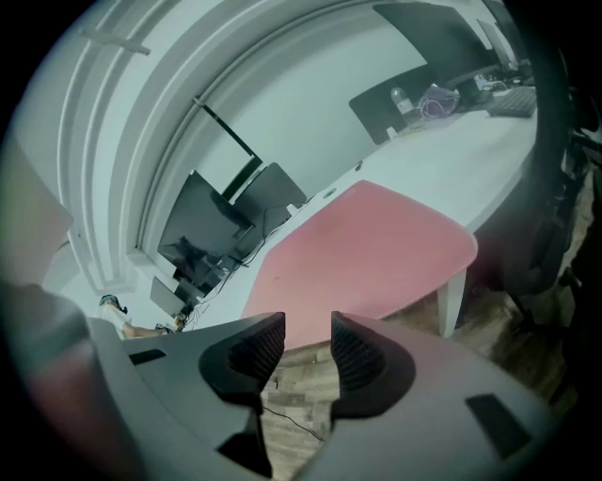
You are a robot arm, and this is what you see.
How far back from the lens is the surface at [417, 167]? 271 mm.
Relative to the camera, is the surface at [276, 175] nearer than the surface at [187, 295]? Yes.
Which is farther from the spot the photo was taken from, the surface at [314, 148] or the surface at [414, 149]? The surface at [314, 148].
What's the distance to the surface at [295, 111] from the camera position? 688 mm.
